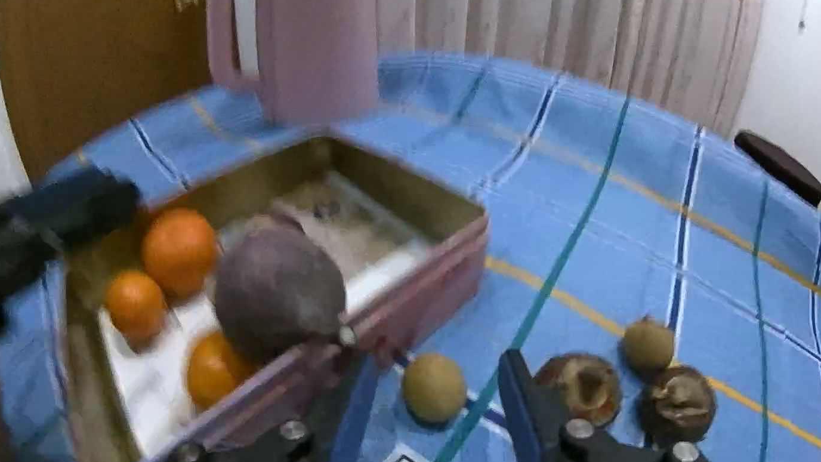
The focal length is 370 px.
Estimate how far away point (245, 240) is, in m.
0.11
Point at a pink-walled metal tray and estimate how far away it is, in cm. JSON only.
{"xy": [422, 296], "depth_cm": 14.6}
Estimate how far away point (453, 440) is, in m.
0.13
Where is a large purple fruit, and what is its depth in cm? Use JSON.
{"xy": [278, 284], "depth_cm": 10.4}
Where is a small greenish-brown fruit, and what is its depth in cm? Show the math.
Location: (434, 388)
Edge pixels: (403, 401), (464, 379)
Size in pixels = √((464 − 403)² + (401 − 379)²) = 65 px
Actual size ≈ 2.5 cm
Depth = focal length × actual size ÷ size in pixels = 370 × 2.5 ÷ 65 = 14.2 cm
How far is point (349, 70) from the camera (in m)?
0.33
